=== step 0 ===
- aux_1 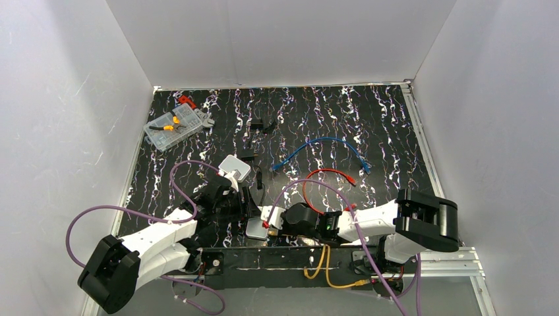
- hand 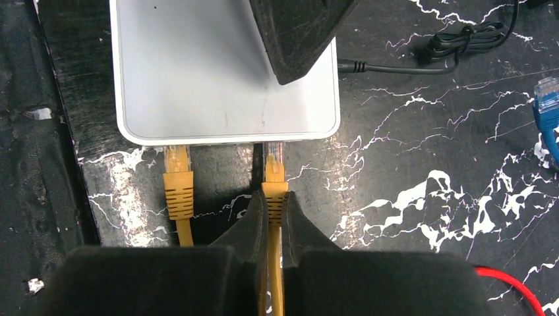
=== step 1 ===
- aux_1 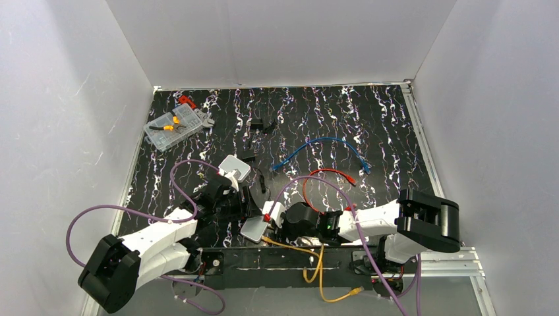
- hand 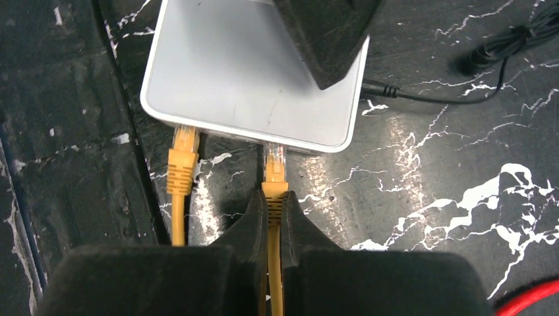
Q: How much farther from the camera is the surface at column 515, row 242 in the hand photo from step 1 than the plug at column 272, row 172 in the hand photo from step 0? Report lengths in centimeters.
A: 2.5 centimetres
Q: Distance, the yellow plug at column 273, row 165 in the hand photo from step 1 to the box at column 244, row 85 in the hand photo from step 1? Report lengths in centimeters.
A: around 4.1 centimetres
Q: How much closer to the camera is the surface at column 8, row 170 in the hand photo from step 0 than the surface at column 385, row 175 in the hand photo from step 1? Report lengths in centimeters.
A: 4.0 centimetres
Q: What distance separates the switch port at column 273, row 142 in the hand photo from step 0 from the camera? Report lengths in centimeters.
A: around 14.5 centimetres
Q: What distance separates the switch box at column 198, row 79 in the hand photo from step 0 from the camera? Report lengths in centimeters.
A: around 12.5 centimetres
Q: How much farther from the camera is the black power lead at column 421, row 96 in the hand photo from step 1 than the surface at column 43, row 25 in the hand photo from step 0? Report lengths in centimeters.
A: 4.2 centimetres
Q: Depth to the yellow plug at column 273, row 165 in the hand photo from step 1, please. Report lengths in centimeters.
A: around 14.3 centimetres
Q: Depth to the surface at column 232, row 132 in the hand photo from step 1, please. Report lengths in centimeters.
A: around 13.0 centimetres
